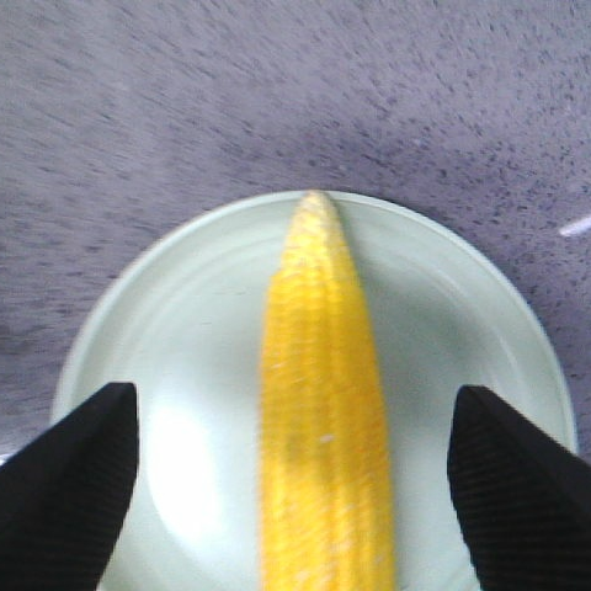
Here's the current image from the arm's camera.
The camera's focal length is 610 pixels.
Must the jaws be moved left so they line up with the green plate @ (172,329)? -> Yep
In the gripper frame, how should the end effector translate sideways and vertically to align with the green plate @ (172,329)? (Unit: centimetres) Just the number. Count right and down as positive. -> (-5.1, 3.7)
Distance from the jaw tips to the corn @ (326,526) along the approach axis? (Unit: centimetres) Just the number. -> 5.9
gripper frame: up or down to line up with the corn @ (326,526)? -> down
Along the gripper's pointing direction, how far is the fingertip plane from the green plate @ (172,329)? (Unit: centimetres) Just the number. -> 12.0
